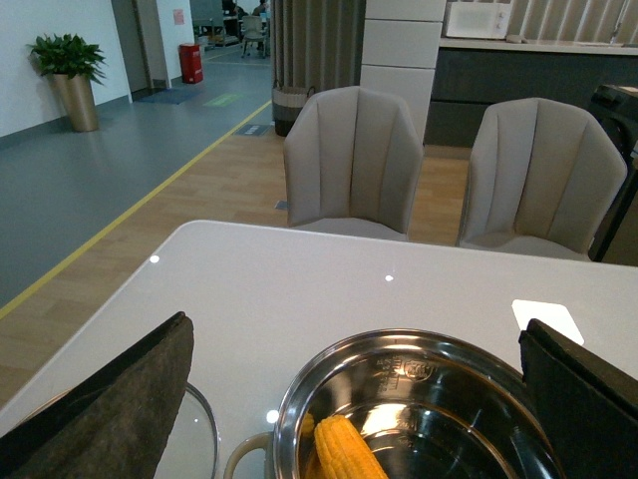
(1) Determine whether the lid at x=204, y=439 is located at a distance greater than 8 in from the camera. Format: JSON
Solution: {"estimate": true}
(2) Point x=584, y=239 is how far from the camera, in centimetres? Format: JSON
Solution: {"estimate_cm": 133.1}
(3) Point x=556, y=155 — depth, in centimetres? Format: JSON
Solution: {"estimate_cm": 131.1}
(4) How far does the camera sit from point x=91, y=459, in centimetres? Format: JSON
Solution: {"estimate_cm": 6.3}
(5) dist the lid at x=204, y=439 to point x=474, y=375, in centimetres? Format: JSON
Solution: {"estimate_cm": 30.0}
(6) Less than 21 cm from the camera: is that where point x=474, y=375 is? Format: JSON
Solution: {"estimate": false}
